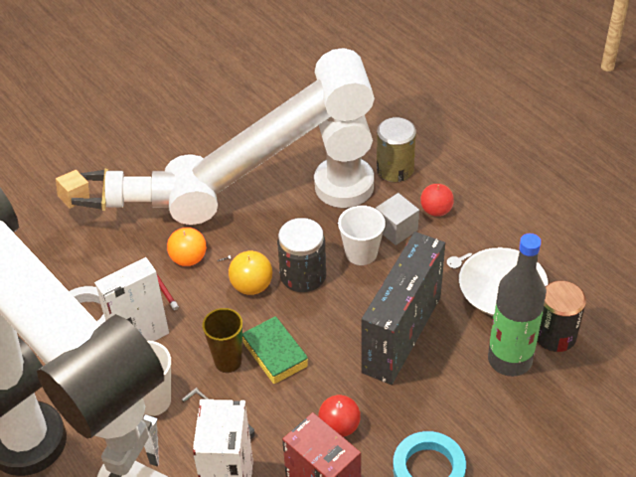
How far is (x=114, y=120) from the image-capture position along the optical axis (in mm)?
2319

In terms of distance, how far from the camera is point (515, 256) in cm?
200.1

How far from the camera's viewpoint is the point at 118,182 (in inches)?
79.15

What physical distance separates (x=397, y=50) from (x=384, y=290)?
821mm

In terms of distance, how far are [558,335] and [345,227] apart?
43.4cm

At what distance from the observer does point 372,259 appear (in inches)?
80.08

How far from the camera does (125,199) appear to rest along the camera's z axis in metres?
2.03

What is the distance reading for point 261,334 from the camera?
1.90 metres

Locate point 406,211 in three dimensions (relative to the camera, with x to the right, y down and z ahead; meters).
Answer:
(0.164, -0.051, 2.047)

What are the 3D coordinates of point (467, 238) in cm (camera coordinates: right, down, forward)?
(28.0, -0.1, 207.5)

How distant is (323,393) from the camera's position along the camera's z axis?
1853mm

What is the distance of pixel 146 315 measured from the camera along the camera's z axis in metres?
1.88

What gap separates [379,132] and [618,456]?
747 millimetres

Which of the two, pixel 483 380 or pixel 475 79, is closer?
pixel 483 380

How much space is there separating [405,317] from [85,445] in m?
0.56

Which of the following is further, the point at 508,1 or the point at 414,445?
the point at 508,1

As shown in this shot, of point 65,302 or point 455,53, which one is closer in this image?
point 65,302
